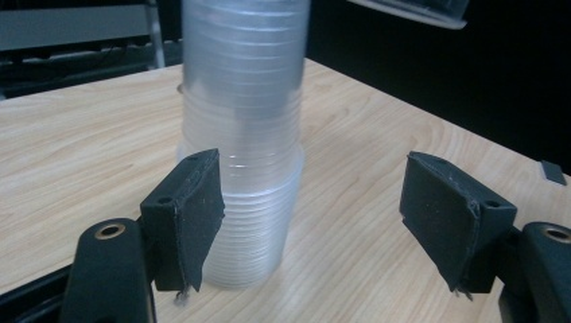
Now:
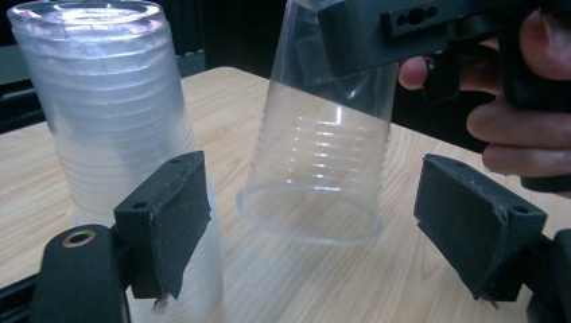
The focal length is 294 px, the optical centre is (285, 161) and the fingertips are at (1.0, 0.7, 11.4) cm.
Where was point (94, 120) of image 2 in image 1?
[227, 72]
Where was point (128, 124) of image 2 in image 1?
[252, 81]
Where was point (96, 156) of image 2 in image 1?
[219, 104]
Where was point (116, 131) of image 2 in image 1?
[240, 85]
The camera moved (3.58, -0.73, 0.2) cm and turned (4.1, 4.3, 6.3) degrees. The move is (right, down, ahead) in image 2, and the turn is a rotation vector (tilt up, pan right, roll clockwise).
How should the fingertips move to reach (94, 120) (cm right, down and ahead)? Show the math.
Same point in image 1: (227, 72)
Lens distortion: small
Corrected for the turn = (227, 72) rotated by (-4.1, -4.3, -6.3) degrees = (197, 101)
Parallax in x = 197 - 94 = 103 px
Pixels from centre = 197 - 285 = -88 px
Depth = (focal length * move right - pixels from centre * move ahead) / parallax = (294 * 3.58 - (-88) * 0.2) / 103 = (1052.52 - (-17.6)) / 103 = 1070.12 / 103 = 10.4 cm
Right of the camera = (x - centre x) * depth / focal length = (94 - 285) * 10.4 / 294 = -6.8 cm
Down from the camera = (y - centre y) * depth / focal length = (120 - 161) * 10.4 / 294 = -1.5 cm
Offset = (right, down, depth) - fingertips = (-6.8, -1.5, 10.4) - (1.0, 0.7, 11.4) = (-7.8, -2.2, -1.0) cm
If I closed now, would that point be between the fingertips? no
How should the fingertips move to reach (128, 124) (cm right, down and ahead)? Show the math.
Same point in image 1: (252, 81)
Lens distortion: small
Corrected for the turn = (252, 81) rotated by (-4.1, -4.3, -6.3) degrees = (223, 108)
Parallax in x = 223 - 128 = 95 px
Pixels from centre = 223 - 285 = -62 px
Depth = (focal length * move right - pixels from centre * move ahead) / parallax = (294 * 3.58 - (-62) * 0.2) / 95 = (1052.52 - (-12.4)) / 95 = 1064.92 / 95 = 11.2 cm
Right of the camera = (x - centre x) * depth / focal length = (128 - 285) * 11.2 / 294 = -6.0 cm
Down from the camera = (y - centre y) * depth / focal length = (124 - 161) * 11.2 / 294 = -1.4 cm
Offset = (right, down, depth) - fingertips = (-6.0, -1.4, 11.2) - (1.0, 0.7, 11.4) = (-7.0, -2.1, -0.2) cm
If I closed now, would that point be between the fingertips? no
